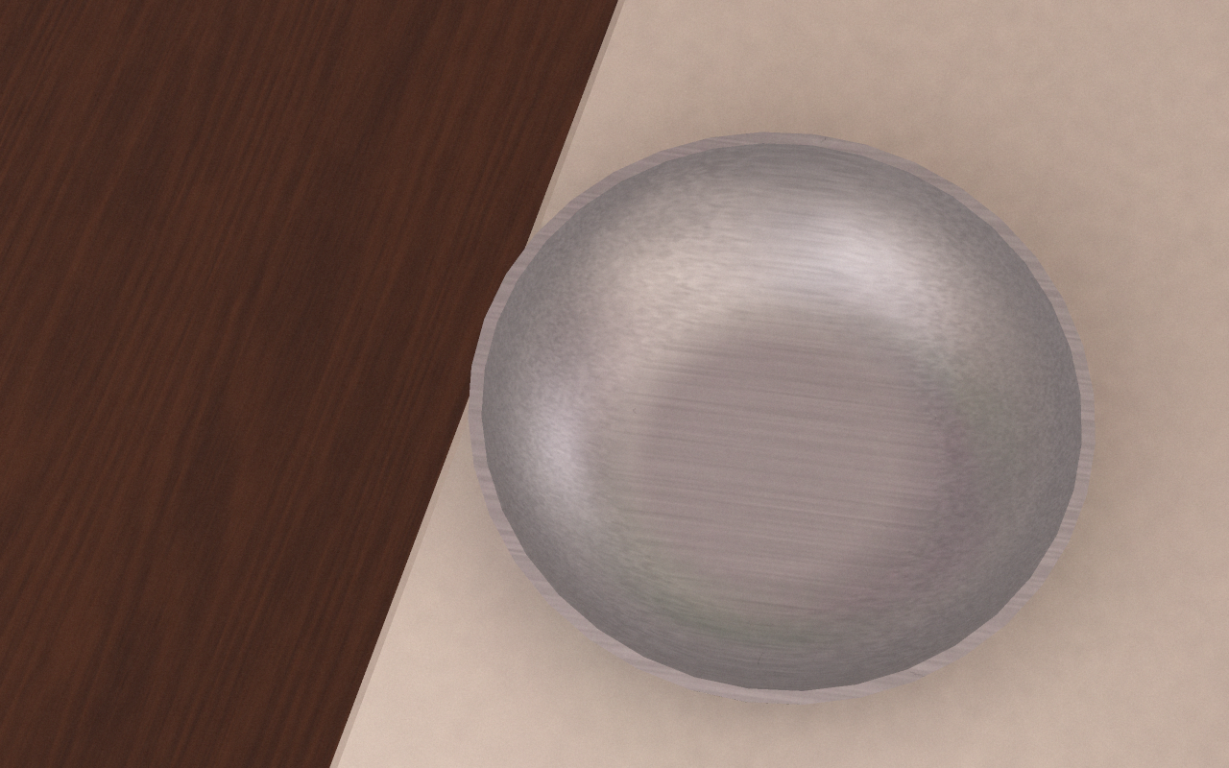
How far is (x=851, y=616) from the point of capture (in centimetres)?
65.1

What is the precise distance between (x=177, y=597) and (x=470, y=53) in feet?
1.078

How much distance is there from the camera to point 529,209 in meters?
1.461

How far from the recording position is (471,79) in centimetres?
149.2

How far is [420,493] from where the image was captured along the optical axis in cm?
139.5

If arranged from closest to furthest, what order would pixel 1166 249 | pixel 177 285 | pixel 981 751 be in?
pixel 981 751
pixel 1166 249
pixel 177 285

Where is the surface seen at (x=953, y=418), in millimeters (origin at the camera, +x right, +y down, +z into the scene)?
(79, 8, 672)

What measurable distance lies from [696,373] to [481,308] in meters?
0.764

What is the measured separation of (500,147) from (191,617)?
0.292 m

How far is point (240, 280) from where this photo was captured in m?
1.442

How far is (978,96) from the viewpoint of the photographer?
2.349 feet

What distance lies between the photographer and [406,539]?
54.55 inches

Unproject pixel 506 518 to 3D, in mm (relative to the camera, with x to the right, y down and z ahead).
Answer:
(-24, 29, 631)

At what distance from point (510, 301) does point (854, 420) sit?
8.6 cm

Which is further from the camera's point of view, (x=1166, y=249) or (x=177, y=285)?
(x=177, y=285)

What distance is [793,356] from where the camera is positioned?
0.681 metres

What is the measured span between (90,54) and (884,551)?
3.028 ft

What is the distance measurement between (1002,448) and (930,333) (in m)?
0.034

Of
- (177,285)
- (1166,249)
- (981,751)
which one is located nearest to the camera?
(981,751)

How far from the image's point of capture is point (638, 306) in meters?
0.680

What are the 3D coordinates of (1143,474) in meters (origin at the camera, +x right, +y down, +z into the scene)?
(0.123, 0.021, 0.674)
